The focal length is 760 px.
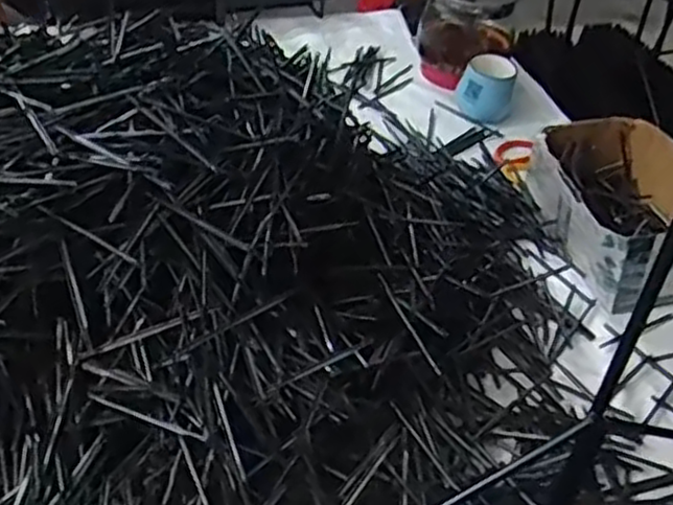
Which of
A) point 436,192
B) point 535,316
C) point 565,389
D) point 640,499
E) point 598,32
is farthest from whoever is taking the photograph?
point 598,32

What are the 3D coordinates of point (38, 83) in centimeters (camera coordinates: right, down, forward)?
(-29.8, -16.9, 76.0)

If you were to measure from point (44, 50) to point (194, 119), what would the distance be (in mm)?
229

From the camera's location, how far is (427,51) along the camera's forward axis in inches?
54.88

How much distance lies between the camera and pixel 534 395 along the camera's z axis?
33.51 inches

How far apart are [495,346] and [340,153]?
0.924 feet

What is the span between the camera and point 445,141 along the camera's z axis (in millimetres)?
1229

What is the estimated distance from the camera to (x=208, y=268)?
707mm

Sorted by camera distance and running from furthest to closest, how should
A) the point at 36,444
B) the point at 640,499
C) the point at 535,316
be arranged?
the point at 535,316, the point at 640,499, the point at 36,444

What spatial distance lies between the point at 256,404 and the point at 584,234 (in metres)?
0.510

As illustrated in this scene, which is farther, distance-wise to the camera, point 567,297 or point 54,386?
point 567,297

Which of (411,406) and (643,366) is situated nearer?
(411,406)

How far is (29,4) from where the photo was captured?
66.85 inches

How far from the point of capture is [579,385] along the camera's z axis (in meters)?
0.859

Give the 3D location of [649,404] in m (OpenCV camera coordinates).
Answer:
(0.359, 0.174, 0.860)

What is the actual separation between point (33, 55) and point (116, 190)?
0.764 ft

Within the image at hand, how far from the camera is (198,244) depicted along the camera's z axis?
0.705 meters

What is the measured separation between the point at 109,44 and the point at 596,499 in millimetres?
688

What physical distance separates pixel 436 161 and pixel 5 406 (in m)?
0.711

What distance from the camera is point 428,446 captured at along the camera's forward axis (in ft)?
2.482

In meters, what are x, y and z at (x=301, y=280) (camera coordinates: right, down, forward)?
(-0.036, 0.029, 0.785)

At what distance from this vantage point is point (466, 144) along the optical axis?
122.2 centimetres

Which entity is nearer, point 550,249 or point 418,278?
point 418,278
